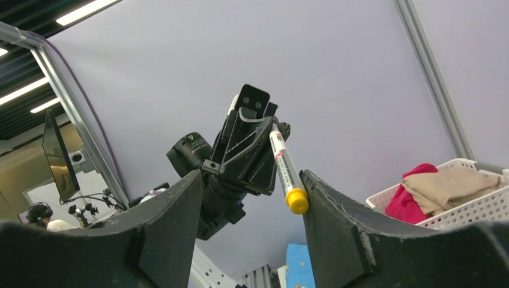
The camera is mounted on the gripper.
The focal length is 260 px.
Input: Which direction and how far sideways to align the fingertips with the bright yellow clip cap? Tell me briefly.
Output: Around 21mm to the right.
